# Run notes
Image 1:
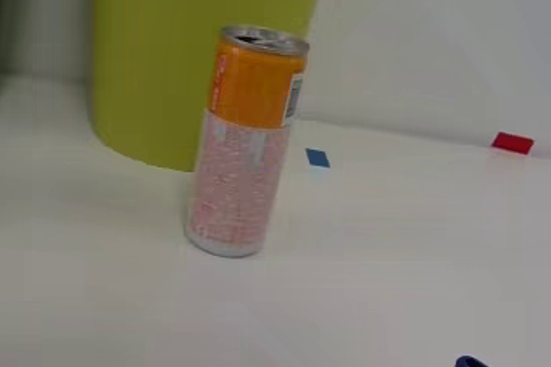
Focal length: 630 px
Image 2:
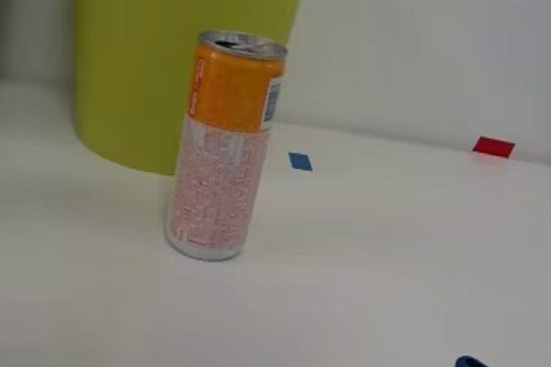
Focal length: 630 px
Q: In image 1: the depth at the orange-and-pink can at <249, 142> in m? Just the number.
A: 0.359
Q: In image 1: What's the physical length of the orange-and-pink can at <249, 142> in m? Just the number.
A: 0.140
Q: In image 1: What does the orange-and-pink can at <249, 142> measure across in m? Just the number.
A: 0.050
